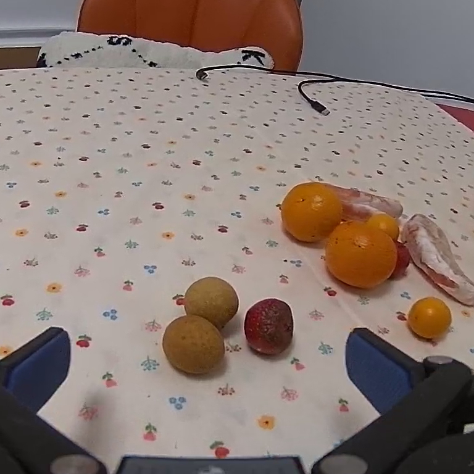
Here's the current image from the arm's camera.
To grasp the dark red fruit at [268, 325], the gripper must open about 2.3 cm.
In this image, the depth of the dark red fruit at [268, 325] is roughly 20.4 cm.
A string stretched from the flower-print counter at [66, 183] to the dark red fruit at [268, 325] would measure 17.8 cm.
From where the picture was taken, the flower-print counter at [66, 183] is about 30.6 cm away.
